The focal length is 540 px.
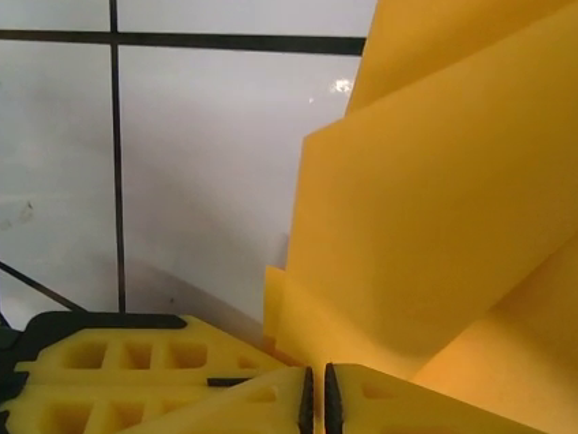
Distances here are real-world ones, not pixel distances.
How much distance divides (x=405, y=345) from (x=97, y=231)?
0.12 meters

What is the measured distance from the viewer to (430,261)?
0.10m

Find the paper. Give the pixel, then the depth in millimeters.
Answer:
[529, 134], 82 millimeters

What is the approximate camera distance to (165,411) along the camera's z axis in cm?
11.7

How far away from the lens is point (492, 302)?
0.10 metres

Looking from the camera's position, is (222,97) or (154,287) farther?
(154,287)

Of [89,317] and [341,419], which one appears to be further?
[89,317]

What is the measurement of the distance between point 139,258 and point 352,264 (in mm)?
88

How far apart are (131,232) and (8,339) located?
52 mm

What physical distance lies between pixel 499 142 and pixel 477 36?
0.02 metres

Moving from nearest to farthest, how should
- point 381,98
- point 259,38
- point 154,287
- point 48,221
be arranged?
point 381,98, point 259,38, point 154,287, point 48,221

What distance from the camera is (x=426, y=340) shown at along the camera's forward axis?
108 mm

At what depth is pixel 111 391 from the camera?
12.1cm

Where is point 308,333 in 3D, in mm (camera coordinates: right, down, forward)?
(5, 27, 128)

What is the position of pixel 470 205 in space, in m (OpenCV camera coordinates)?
(0.032, -0.002, 0.093)

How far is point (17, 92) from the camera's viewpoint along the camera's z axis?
0.21 metres

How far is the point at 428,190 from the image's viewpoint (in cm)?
9.7

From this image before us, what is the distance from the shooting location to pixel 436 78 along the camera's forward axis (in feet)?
0.30
